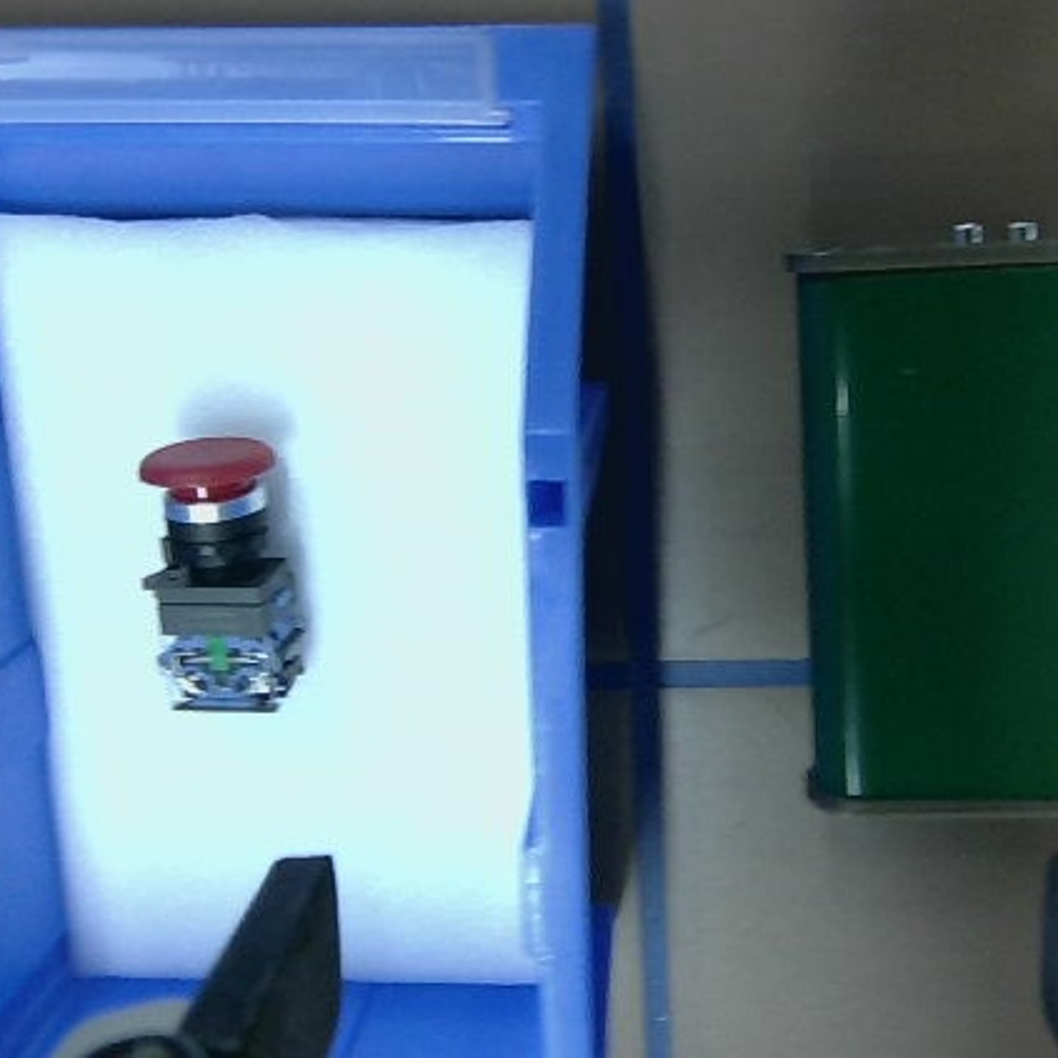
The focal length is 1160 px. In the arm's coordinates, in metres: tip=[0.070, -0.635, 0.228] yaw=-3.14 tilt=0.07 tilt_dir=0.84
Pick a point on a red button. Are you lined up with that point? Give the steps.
Red button: at (208, 468)
Where the gripper would land: (688, 518)
Error right in the picture ≈ -0.135 m
Error up in the picture ≈ 0.029 m
Picture right, in the arm's axes = (cos(yaw), sin(yaw)) = (cos(-3.14), sin(-3.14)) = (-1.000, -0.002)
Picture up, in the arm's axes = (-sin(yaw), cos(yaw)) = (0.002, -1.000)
Move = error right × picture right + error up × picture up = -0.135 × (-1.000, -0.002) + 0.029 × (0.002, -1.000) = (0.135, -0.029) m
Goal = tip + move = (0.070, -0.635) + (0.135, -0.029) = (0.205, -0.664) m
Length of the move = √(0.135² + (-0.029)²) = 0.138 m
Lined up (within 0.02 m)? 0.138 ≥ 0.02, so no
